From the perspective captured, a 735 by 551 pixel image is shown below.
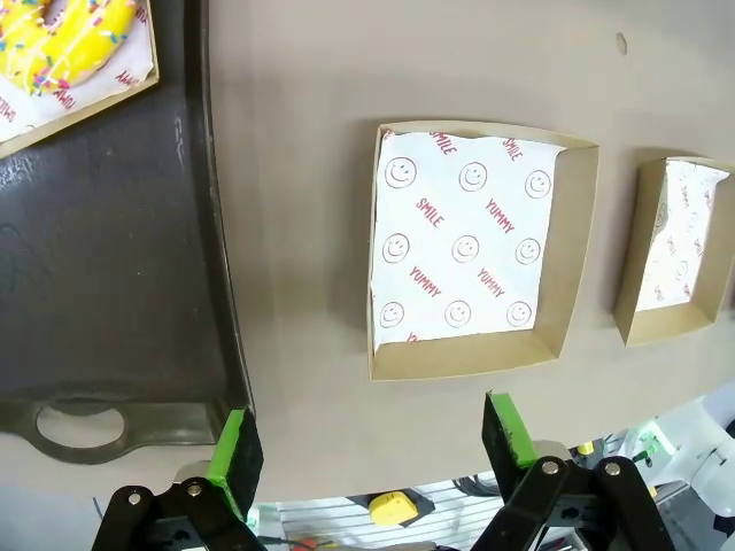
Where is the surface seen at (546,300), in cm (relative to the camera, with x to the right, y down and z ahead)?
(12.1, 1.3, 26.2)

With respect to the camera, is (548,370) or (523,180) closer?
(523,180)

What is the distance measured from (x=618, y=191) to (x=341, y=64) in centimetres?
20.3

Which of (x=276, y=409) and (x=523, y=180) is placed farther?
(x=276, y=409)

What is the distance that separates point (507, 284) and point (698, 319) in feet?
0.715

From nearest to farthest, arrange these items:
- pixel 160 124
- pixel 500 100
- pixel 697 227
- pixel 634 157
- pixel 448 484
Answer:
pixel 160 124
pixel 500 100
pixel 634 157
pixel 697 227
pixel 448 484

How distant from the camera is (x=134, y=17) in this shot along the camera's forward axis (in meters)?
0.143

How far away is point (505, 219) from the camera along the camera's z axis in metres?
0.243

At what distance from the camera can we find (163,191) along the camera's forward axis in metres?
0.201

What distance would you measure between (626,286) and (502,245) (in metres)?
0.115

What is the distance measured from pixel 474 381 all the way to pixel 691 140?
262mm

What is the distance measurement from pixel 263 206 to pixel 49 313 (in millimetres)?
162

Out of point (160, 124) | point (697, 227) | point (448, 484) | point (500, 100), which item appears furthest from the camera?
point (448, 484)

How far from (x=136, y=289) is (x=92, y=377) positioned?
0.081 m

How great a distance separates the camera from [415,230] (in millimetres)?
237

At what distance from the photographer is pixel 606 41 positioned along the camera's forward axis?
20.6cm

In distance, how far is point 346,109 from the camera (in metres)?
0.205

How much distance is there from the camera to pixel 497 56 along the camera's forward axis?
0.668 feet

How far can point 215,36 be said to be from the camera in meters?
0.177

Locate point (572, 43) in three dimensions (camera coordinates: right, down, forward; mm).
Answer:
(128, -147, 205)

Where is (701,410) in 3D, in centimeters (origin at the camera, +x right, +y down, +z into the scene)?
(60.6, 23.4, 54.7)

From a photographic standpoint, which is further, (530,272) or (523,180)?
(530,272)

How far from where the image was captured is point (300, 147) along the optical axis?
20.8 cm
